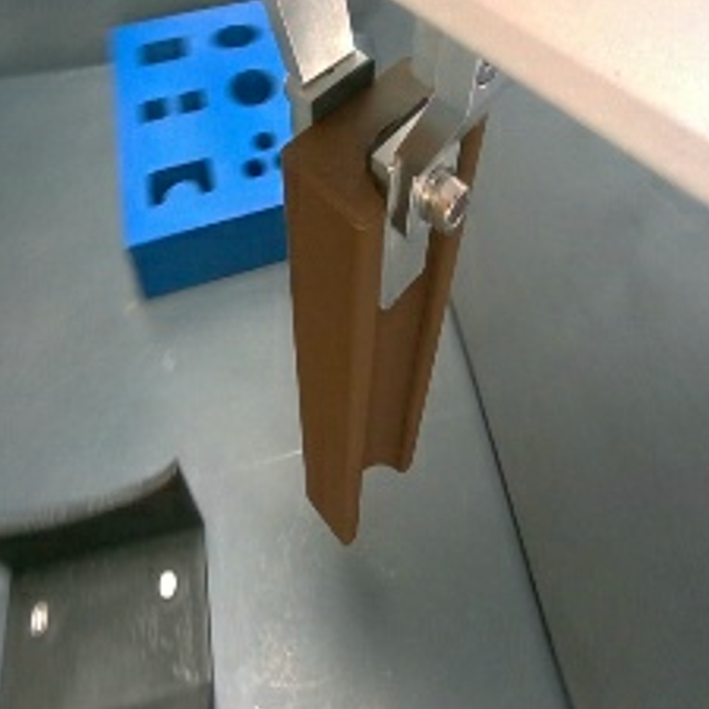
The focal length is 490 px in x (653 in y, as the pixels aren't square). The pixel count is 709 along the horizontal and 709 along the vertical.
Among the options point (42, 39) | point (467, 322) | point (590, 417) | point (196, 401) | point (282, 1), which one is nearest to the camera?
point (282, 1)

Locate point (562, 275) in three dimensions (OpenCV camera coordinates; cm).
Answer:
(14.4, -4.1, 34.2)

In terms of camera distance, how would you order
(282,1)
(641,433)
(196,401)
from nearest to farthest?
(282,1) → (641,433) → (196,401)

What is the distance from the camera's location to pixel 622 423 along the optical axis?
29.8cm

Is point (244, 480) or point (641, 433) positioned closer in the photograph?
point (641, 433)

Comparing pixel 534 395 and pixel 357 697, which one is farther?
pixel 534 395

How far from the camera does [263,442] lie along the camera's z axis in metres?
0.355

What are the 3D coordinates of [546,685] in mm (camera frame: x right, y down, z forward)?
(116, 150, 300)

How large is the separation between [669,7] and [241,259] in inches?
14.66

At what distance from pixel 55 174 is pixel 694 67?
52.3 centimetres

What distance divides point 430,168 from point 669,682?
0.260 m

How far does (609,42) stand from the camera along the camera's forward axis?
2.57 inches

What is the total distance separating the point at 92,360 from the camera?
1.230 ft

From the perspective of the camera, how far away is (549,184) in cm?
36.2

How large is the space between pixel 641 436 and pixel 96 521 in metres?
0.317

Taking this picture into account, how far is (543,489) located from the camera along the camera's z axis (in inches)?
12.76

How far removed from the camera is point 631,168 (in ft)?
1.057

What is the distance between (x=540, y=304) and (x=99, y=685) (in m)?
0.334

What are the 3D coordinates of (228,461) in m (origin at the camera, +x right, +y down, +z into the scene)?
(-0.090, 0.057, 0.348)

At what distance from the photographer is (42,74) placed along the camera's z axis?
1.693ft

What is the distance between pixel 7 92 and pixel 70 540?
0.412 metres

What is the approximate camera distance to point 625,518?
0.941 feet

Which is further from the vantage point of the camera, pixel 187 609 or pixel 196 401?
pixel 196 401
